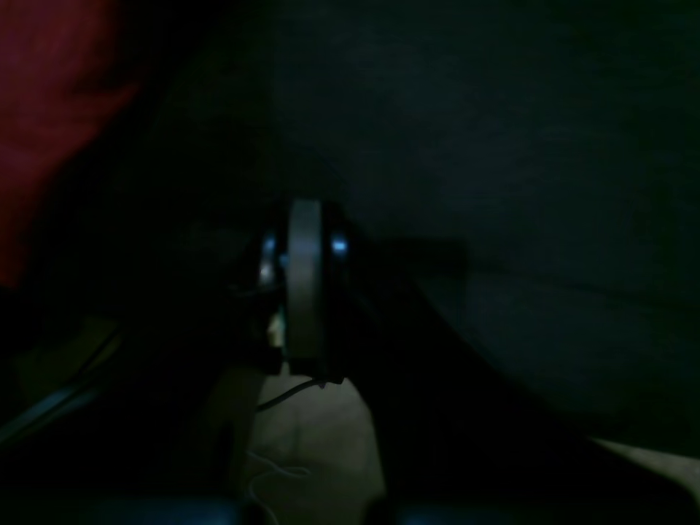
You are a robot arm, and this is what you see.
Prompt: Looking at this photo, what's the depth of pixel (520, 320)?
Response: about 15.2 cm

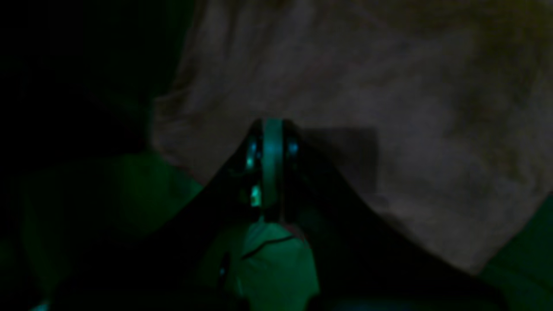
Prompt: Looking at this photo, what's the depth of pixel (525, 149)?
Response: about 11.4 cm

